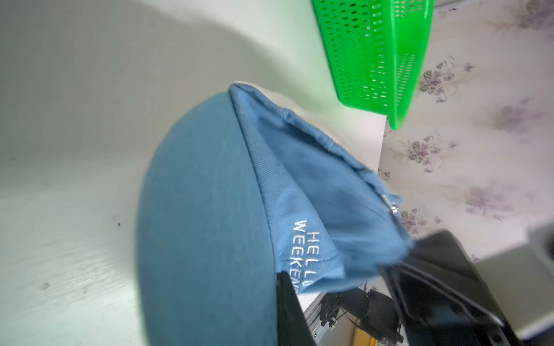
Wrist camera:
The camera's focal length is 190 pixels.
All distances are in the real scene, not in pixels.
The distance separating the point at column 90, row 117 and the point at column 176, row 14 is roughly 8.7 cm.
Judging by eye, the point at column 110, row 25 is 11.4 cm from the camera.
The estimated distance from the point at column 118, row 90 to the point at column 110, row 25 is 3.4 cm.
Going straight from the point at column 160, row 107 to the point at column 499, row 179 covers 84.6 cm.
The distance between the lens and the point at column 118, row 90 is 12.2 cm.
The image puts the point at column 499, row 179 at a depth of 55.9 cm.
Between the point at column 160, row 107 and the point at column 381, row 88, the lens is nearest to the point at column 160, row 107.
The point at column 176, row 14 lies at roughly 13.8 cm from the camera.
